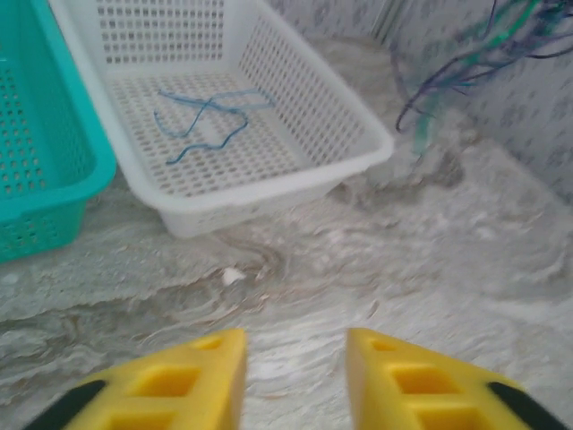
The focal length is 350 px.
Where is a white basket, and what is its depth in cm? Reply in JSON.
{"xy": [136, 48], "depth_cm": 45.5}
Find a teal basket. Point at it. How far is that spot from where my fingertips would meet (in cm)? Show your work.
Where the fingertips would meet: at (295, 347), depth ≈ 9.3 cm
Teal basket: at (56, 156), depth ≈ 34.5 cm
Forward = object depth - fingertip depth = 34.5 - 9.3 = 25.2 cm
Right of the fingertips ≈ -23.3 cm
Down from the fingertips ≈ -9.4 cm
Distance = sqrt(forward^2 + right^2 + down^2) = sqrt(25.2^2 + (-23.3)^2 + (-9.4)^2) = 35.6 cm
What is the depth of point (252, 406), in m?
0.274
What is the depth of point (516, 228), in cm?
51.4
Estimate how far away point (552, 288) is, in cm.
45.9
